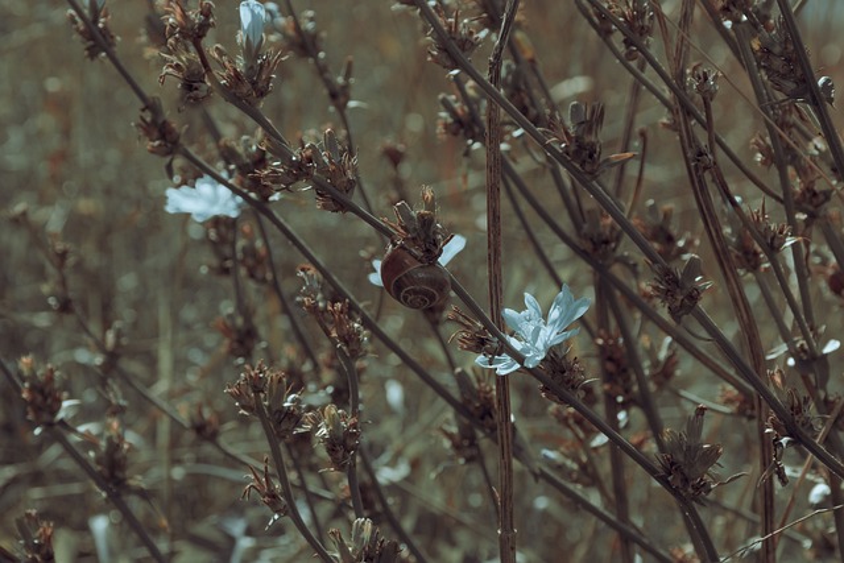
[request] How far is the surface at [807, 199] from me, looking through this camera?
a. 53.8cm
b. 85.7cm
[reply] a.
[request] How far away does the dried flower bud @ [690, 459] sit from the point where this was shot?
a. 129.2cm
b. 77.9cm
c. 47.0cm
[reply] c.
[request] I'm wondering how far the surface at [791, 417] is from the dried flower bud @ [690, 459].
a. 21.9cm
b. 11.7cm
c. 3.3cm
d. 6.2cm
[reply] c.
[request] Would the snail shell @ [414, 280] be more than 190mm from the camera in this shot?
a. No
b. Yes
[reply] b.
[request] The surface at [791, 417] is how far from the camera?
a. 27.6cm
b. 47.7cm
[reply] b.
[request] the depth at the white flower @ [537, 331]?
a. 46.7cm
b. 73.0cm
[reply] a.
